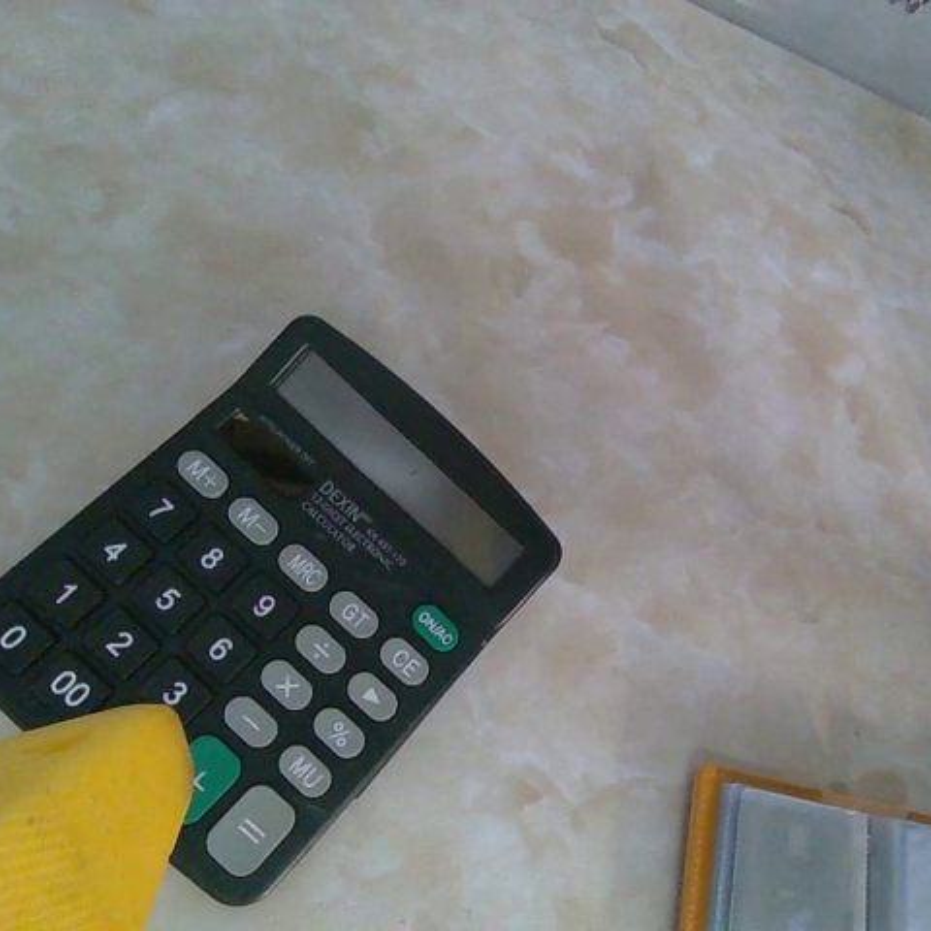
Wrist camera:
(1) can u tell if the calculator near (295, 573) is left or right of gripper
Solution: left
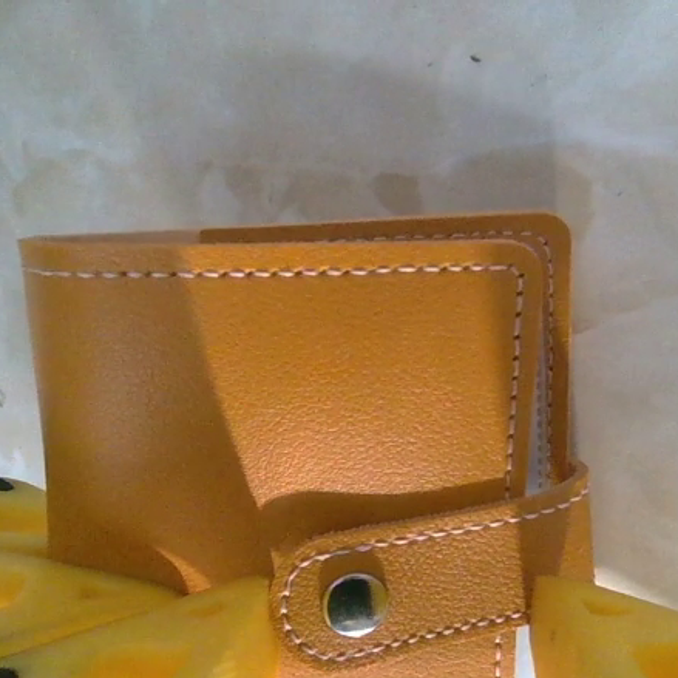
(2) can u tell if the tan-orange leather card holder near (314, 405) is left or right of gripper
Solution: left
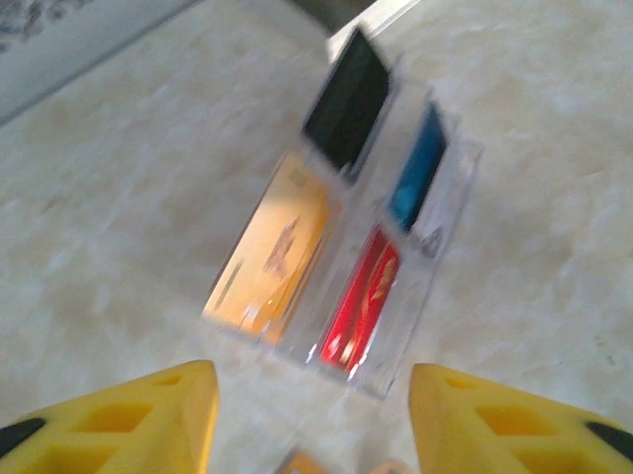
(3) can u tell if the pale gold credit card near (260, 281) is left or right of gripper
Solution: left
